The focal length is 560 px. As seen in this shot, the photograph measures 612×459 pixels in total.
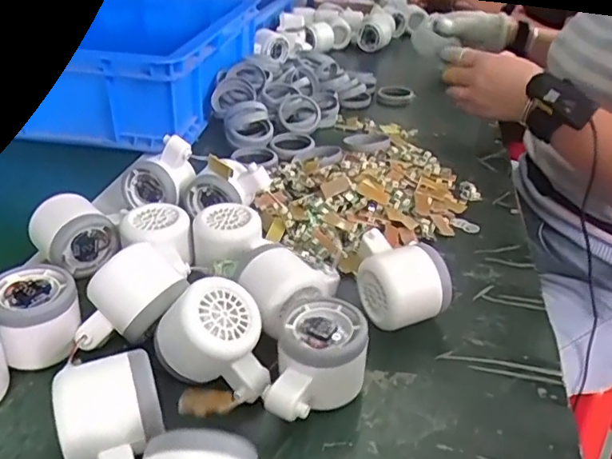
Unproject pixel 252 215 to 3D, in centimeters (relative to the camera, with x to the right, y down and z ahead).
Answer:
(-4.6, -1.2, 47.3)

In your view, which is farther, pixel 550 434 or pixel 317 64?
pixel 317 64

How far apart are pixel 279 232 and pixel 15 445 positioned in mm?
282

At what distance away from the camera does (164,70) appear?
619 mm

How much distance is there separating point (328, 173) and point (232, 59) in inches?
14.39

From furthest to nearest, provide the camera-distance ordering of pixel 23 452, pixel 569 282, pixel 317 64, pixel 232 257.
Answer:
1. pixel 317 64
2. pixel 569 282
3. pixel 232 257
4. pixel 23 452

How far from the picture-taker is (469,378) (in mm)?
400

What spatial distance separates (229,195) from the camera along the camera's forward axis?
1.730ft

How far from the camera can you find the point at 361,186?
55.7cm

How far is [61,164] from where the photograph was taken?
0.773 m

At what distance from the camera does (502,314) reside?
0.455 meters

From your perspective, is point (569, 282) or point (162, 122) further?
point (569, 282)

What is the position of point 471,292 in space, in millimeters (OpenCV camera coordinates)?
(143, 54, 482)

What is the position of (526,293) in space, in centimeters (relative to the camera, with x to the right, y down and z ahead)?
(19.0, 5.5, 48.2)

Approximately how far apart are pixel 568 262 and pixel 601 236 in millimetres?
56

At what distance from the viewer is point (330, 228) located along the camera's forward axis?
0.534 meters

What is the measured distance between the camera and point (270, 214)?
1.830 feet

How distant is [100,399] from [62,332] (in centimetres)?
9.4

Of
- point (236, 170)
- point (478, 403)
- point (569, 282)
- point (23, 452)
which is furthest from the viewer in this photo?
point (569, 282)

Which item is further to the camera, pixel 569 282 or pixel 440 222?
pixel 569 282

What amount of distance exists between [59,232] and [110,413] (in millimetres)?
202

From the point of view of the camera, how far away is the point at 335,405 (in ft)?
1.210

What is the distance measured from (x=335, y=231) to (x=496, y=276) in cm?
15.1
